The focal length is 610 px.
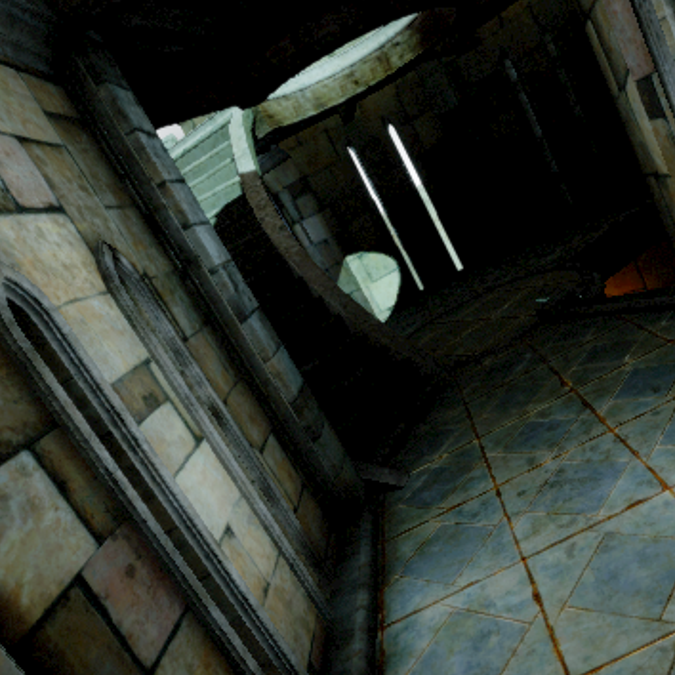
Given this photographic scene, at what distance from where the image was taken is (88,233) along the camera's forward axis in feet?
11.5

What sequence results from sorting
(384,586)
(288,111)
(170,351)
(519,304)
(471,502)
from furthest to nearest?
(288,111), (519,304), (471,502), (384,586), (170,351)

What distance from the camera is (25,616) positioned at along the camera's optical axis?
1922 mm

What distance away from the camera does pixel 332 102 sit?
389 inches

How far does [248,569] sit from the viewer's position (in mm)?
3216

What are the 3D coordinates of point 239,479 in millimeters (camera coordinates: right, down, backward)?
(-528, 809, -3558)

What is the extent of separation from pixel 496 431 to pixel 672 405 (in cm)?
155

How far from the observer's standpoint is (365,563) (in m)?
4.13

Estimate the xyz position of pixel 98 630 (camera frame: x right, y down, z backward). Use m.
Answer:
(-0.77, 0.97, -2.13)

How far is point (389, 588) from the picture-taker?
12.9 ft

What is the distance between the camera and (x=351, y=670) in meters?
3.21

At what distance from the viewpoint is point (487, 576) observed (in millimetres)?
3493

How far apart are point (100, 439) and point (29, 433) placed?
18.6 inches

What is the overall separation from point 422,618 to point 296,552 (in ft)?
2.96

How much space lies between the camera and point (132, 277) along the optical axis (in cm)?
365

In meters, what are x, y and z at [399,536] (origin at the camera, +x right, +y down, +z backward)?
(0.48, 1.48, -4.48)

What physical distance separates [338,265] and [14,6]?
9606mm

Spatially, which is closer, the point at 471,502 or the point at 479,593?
the point at 479,593

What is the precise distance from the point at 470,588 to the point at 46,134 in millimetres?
3507

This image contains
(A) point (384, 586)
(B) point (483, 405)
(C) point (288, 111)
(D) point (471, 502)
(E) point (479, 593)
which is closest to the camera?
(E) point (479, 593)

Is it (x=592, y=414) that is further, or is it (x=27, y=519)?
(x=592, y=414)

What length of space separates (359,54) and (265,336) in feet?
21.8

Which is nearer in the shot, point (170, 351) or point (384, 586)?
point (170, 351)
